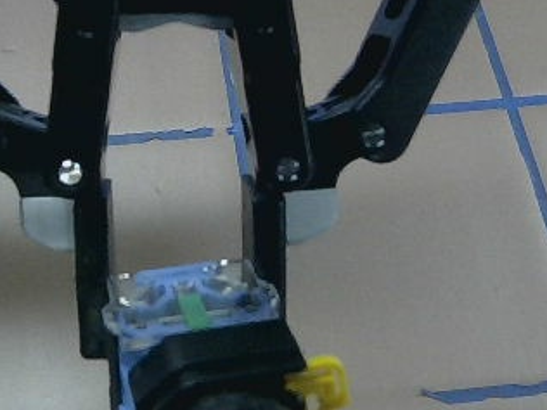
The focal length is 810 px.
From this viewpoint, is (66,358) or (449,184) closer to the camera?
(66,358)

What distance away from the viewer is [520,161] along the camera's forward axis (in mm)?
696

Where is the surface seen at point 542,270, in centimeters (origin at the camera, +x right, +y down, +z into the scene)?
(20.9, 5.1, 65.3)

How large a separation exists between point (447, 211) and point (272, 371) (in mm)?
534

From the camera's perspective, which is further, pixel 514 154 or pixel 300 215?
pixel 514 154

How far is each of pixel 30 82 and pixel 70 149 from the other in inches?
22.00

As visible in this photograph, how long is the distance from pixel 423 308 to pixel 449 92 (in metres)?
0.204

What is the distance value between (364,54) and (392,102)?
0.051 feet

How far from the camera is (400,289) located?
2.086 feet

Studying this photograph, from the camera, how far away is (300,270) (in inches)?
24.98

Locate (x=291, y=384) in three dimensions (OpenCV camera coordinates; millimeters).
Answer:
(3, 35, 157)

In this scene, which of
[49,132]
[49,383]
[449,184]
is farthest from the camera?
[449,184]

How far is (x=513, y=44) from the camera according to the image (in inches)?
29.52

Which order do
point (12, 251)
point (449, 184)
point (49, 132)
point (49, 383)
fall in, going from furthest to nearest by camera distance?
1. point (449, 184)
2. point (12, 251)
3. point (49, 383)
4. point (49, 132)

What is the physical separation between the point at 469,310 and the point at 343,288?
97 mm

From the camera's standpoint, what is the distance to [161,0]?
15.9 cm

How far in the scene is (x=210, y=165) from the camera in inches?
26.31

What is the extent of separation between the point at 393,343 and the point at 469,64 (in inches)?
10.68

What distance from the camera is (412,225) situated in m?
0.661

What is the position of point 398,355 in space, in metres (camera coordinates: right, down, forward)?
(0.092, 0.112, 0.613)

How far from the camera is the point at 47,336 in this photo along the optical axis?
59.3 cm

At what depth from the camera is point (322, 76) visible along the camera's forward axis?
2.347ft

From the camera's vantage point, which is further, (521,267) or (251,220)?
(521,267)
